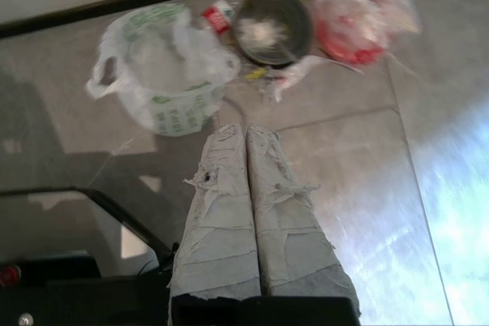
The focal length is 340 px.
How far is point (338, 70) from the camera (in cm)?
78.4
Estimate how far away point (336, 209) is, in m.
0.759
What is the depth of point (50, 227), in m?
0.524
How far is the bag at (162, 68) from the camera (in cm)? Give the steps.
Actual size ≈ 21.0 cm
Edge pixels: (133, 118), (190, 23)
Size in the image = sqrt((190 - 133)^2 + (118 - 23)^2) = 111 px
Depth = focal length * actual size / size in the image = 340 * 21.0 / 111 = 64.3 cm
